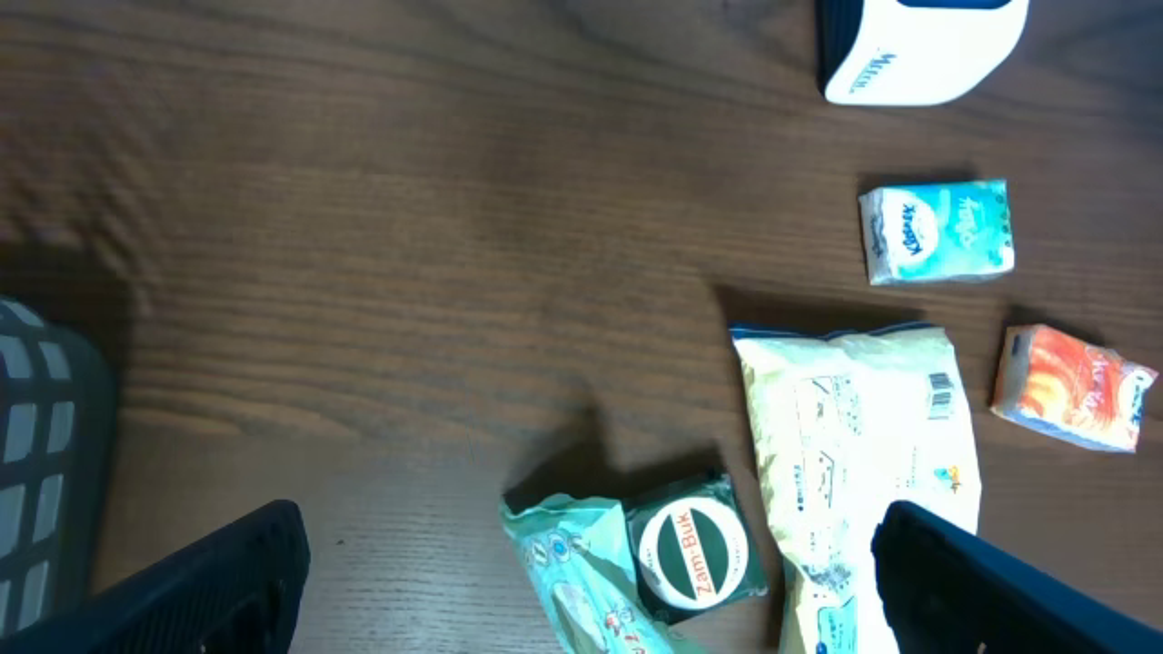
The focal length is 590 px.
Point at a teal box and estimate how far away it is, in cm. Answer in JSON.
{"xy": [938, 237], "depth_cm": 31.7}
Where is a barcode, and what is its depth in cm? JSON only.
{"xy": [938, 380], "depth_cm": 29.4}
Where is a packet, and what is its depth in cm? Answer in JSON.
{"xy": [858, 407], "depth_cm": 27.6}
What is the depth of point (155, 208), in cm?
30.5
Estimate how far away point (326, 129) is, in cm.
31.7
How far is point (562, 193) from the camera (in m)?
0.328
